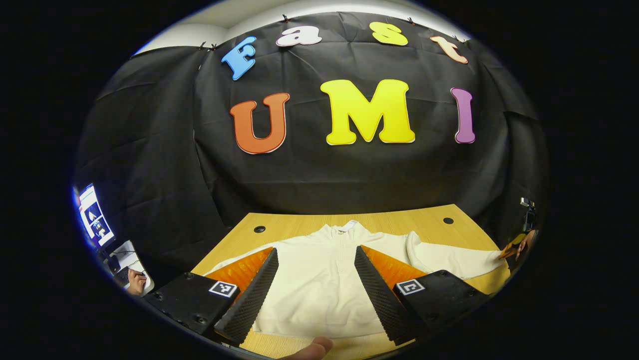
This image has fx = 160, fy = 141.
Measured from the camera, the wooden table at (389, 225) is 0.560 metres away.
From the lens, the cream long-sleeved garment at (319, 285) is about 0.337 metres away.
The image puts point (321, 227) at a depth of 0.620 metres.
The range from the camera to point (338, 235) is 0.547 metres.
